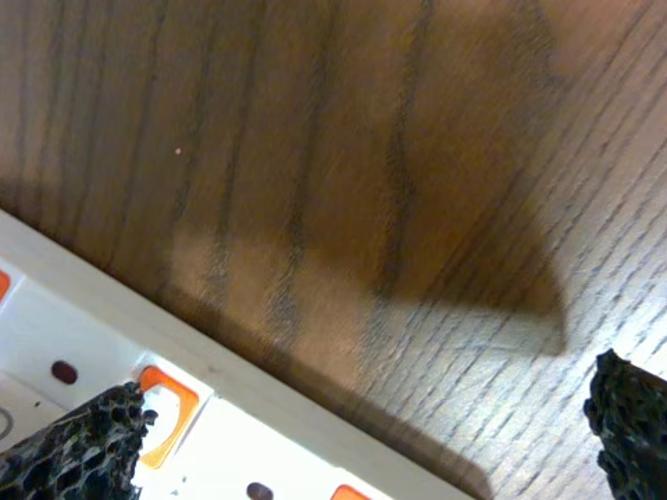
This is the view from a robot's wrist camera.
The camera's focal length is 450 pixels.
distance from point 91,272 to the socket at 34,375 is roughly 0.03 m
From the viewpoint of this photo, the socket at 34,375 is 0.11 m away.
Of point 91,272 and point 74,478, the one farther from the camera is point 91,272.
